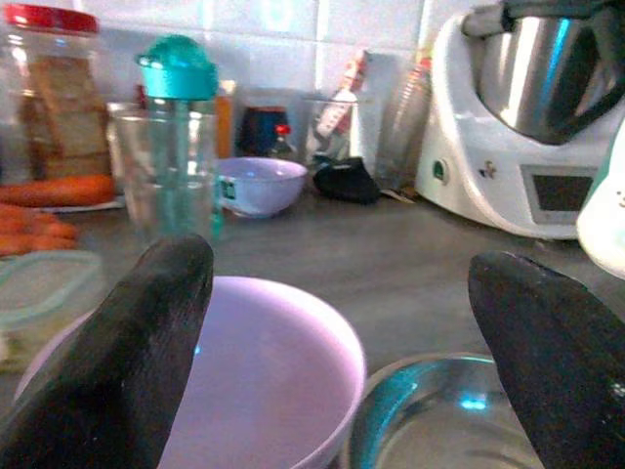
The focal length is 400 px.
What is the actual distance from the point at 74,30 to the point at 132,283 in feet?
1.968

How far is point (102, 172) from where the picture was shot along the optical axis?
56.6 centimetres

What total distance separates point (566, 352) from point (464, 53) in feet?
2.048

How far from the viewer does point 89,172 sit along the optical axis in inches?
21.91

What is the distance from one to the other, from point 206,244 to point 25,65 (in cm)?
57.4

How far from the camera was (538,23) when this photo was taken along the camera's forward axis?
511 mm

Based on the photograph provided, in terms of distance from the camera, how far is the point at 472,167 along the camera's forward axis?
1.683 feet

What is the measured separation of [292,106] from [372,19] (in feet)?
0.687

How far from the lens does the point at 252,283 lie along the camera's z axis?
25.0 cm

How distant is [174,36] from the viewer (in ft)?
1.279

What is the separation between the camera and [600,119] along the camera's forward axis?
1.912ft

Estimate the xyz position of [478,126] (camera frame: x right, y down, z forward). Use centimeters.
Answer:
(21.8, -14.4, 54.2)

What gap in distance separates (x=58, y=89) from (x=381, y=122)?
47.4 centimetres

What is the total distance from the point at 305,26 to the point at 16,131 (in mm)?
459

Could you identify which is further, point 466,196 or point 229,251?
point 466,196

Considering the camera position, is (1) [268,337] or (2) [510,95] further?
(2) [510,95]

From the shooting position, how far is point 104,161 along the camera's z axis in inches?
22.29

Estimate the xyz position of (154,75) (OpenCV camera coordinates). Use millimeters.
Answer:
(-157, -151, 382)

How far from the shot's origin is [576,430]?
0.213ft

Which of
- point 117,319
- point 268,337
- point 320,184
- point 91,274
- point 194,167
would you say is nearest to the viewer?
point 117,319

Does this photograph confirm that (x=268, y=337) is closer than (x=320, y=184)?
Yes

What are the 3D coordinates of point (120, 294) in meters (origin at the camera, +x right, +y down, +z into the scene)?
(-0.034, 0.011, 0.068)

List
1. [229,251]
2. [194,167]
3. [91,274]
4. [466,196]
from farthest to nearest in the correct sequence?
1. [466,196]
2. [229,251]
3. [194,167]
4. [91,274]
